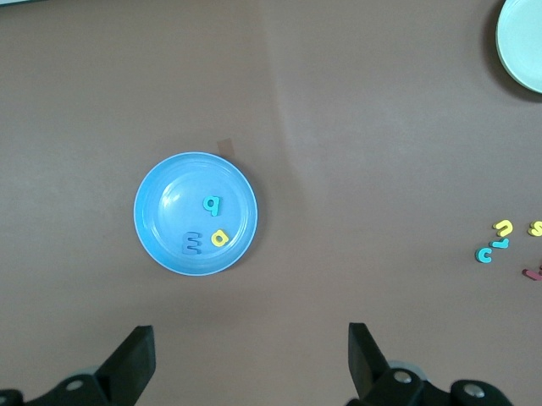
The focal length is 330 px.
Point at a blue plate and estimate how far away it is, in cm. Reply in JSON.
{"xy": [195, 206], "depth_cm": 54.0}
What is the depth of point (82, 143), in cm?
54.7
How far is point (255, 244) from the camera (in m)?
0.55
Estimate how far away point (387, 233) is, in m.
0.54
